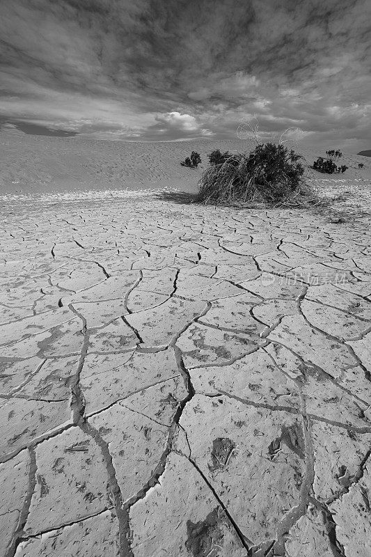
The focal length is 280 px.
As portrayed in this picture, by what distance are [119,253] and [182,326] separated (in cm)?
166

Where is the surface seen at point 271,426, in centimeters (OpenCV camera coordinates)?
(36, 61, 116)

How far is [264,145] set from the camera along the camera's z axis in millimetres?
6152

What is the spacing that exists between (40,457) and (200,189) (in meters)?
6.35

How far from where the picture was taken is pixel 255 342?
165 centimetres

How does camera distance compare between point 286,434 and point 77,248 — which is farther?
point 77,248

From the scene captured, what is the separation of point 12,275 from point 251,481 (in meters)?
2.56

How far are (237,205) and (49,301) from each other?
15.7 feet

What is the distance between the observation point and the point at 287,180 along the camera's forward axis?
20.1 ft

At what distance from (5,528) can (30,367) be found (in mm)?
758

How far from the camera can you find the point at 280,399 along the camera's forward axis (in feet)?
4.21

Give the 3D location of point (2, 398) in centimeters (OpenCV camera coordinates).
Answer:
(-85, 56, 131)

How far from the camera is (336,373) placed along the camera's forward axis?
4.66 ft

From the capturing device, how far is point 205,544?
2.70 feet

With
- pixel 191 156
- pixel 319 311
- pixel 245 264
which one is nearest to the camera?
pixel 319 311

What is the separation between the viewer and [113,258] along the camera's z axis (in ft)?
9.98

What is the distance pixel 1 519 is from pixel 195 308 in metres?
1.42

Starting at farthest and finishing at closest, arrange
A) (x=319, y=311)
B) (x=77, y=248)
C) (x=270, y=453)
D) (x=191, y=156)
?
(x=191, y=156) → (x=77, y=248) → (x=319, y=311) → (x=270, y=453)

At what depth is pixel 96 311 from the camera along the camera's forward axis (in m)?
2.02

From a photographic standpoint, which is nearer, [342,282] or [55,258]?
[342,282]

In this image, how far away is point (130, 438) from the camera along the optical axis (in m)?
1.11

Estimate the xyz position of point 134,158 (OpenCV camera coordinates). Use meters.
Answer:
(-2.56, -6.04, 14.12)

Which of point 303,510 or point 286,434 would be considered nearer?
point 303,510
